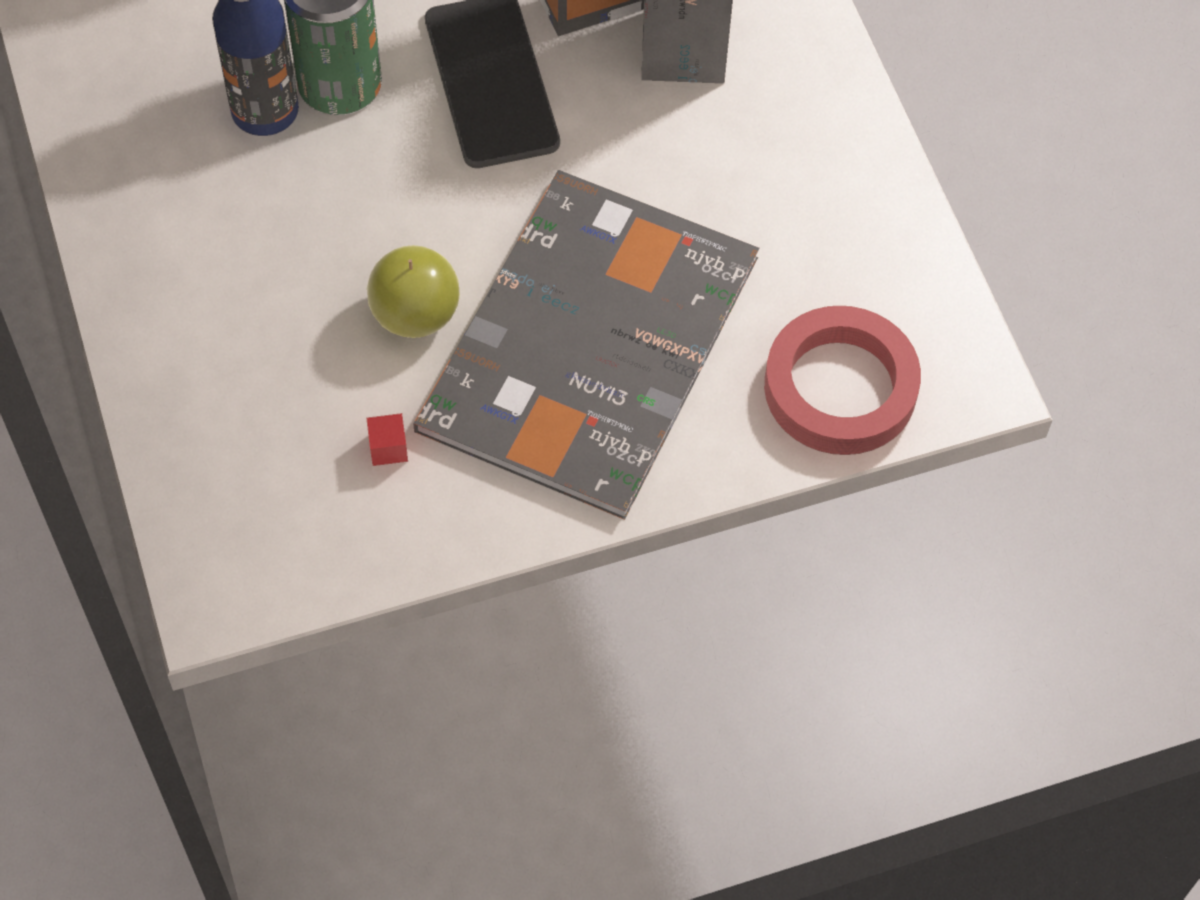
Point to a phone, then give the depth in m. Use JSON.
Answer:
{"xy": [491, 81], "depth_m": 1.844}

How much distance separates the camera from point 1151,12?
8.778 ft

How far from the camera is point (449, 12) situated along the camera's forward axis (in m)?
1.88

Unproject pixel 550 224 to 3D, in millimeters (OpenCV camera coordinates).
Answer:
(-37, -169, 1774)

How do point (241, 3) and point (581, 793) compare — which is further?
point (581, 793)

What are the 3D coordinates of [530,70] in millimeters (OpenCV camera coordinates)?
(-54, -296, 1849)

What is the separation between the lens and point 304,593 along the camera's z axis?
1642 mm

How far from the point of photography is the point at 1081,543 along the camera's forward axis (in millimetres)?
2355

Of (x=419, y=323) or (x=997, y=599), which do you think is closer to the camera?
(x=419, y=323)

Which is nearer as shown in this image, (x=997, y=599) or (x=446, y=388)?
(x=446, y=388)

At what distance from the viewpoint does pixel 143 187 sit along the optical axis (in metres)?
1.80

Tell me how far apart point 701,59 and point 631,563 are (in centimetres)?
65.6

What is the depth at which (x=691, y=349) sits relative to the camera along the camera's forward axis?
1724 millimetres

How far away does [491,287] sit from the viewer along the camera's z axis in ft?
5.74

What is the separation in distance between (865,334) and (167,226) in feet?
1.74

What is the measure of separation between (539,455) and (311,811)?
2.182ft

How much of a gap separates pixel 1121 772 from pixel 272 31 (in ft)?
2.63

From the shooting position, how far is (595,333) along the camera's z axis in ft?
5.67
